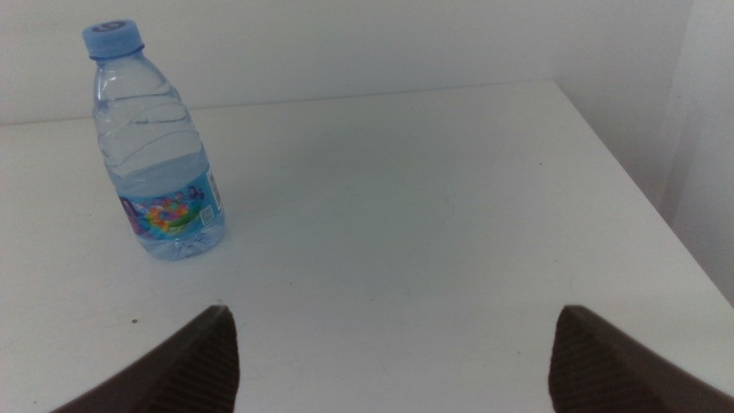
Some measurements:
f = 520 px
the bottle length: 16.2 cm
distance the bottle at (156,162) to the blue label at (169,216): 4.0 cm
